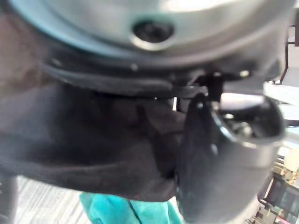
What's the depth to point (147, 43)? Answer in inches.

about 1.8 in

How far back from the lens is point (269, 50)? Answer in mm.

about 49 mm

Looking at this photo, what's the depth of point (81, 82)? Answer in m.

about 0.062 m

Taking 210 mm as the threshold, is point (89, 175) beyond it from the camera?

nope

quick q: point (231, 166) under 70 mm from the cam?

yep

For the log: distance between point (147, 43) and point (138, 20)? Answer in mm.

about 7 mm

